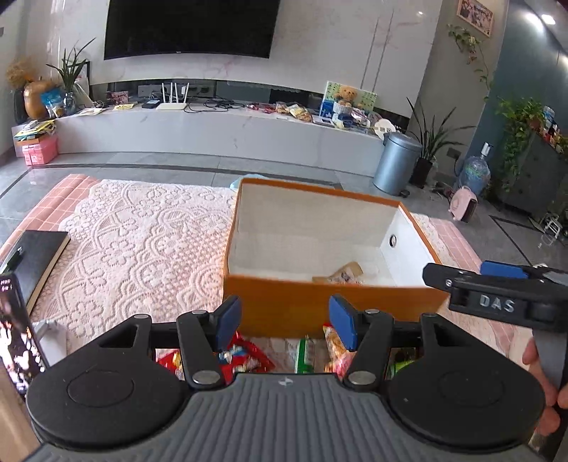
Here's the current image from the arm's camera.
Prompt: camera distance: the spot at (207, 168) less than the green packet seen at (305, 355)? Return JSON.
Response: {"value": false}

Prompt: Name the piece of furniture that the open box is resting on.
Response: a table

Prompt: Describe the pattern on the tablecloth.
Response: small pinkish-red marks on white

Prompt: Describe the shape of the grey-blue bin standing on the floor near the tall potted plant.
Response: cylindrical

